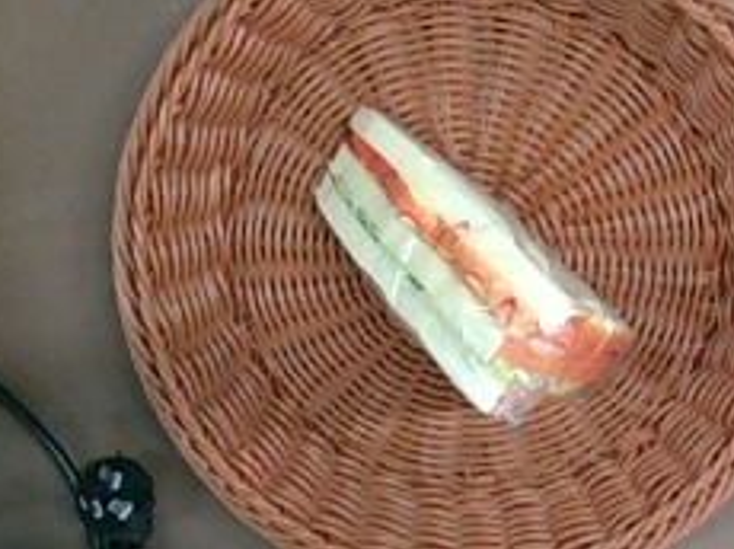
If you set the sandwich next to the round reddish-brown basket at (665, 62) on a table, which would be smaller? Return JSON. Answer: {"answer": "sandwich"}
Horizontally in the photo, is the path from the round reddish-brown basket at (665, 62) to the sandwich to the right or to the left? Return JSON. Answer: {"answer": "left"}
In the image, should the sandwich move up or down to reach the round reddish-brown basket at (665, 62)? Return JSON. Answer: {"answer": "up"}
